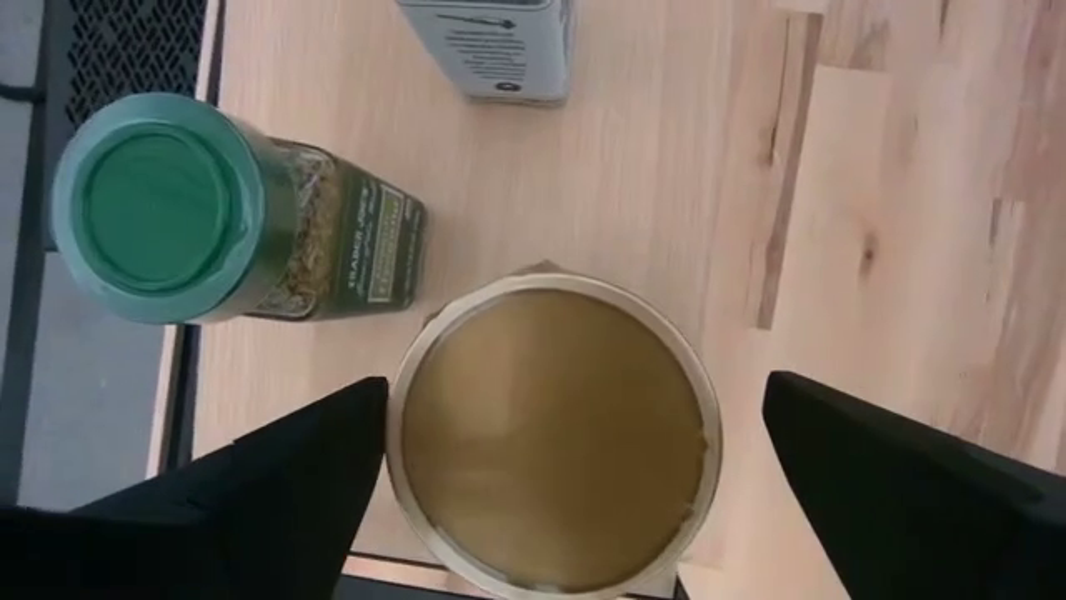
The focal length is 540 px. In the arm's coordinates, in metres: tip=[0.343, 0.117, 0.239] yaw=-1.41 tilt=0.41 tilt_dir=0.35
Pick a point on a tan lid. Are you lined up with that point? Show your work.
Tan lid: pixel (555, 437)
Where the gripper would land: (587, 399)
Offset right in the image ≈ -0.006 m
Offset up in the image ≈ -0.005 m
Image right, in the arm's axes = (cos(yaw), sin(yaw)) = (cos(-1.41), sin(-1.41)) = (0.160, -0.987)
Image up, in the arm's axes = (-sin(yaw), cos(yaw)) = (0.987, 0.160)
Move = offset right * image right + offset up * image up = -0.006 * (0.160, -0.987) + (-0.005) * (0.987, 0.160) = (-0.006, 0.005) m
Goal = tip + move = (0.343, 0.117) + (-0.006, 0.005) = (0.337, 0.122) m
Length of the move = sqrt((-0.006)^2 + 0.005^2) = 0.008 m
Lined up (within 0.02 m)? 0.008 < 0.02, so yes
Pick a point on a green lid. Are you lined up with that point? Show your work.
Green lid: pixel (159, 204)
Where the gripper would land: (587, 399)
Offset right in the image ≈ -0.081 m
Offset up in the image ≈ 0.038 m
Image right, in the arm's axes = (cos(yaw), sin(yaw)) = (cos(-1.41), sin(-1.41)) = (0.160, -0.987)
Image up, in the arm's axes = (-sin(yaw), cos(yaw)) = (0.987, 0.160)
Move = offset right * image right + offset up * image up = -0.081 * (0.160, -0.987) + 0.038 * (0.987, 0.160) = (0.025, 0.086) m
Goal = tip + move = (0.343, 0.117) + (0.025, 0.086) = (0.368, 0.203) m
Length of the move = sqrt(0.025^2 + 0.086^2) = 0.090 m
Lined up (within 0.02 m)? 0.090 >= 0.02, so no
